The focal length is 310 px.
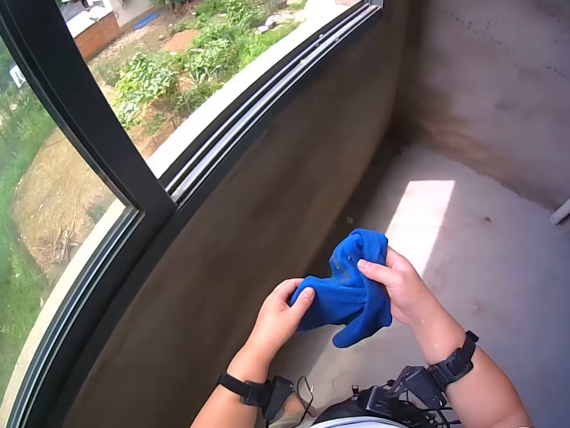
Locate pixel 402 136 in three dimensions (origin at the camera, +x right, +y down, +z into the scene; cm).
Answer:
(75.6, -50.4, 182.5)

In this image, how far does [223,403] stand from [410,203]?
154.1 cm

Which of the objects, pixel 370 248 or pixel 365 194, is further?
pixel 365 194

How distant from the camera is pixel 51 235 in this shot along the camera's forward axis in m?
7.912

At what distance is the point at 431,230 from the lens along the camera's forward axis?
155.0 cm

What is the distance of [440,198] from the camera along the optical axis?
5.408ft

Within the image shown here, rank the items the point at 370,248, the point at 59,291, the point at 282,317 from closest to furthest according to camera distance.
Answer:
the point at 370,248 < the point at 282,317 < the point at 59,291

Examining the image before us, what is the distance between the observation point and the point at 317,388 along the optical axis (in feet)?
4.044

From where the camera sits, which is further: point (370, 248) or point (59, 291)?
point (59, 291)

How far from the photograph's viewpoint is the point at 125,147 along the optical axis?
359 mm

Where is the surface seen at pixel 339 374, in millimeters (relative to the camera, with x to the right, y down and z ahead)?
(246, 756, 1278)

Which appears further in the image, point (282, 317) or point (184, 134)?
point (184, 134)

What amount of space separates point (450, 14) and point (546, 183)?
1.165 m

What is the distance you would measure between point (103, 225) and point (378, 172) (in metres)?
1.562

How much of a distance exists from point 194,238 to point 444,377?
48.7 cm

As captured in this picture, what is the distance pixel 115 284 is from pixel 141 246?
0.250 ft

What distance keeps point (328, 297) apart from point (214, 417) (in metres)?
0.240

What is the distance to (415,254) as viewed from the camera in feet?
4.823

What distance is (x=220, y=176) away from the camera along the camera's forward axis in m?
0.568

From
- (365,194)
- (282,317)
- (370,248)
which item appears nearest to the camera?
(370,248)

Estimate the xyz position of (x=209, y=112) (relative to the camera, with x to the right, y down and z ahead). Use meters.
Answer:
(-0.164, -0.217, 0.613)

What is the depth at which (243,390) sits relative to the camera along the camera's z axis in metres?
0.369

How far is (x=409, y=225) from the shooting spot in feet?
5.099
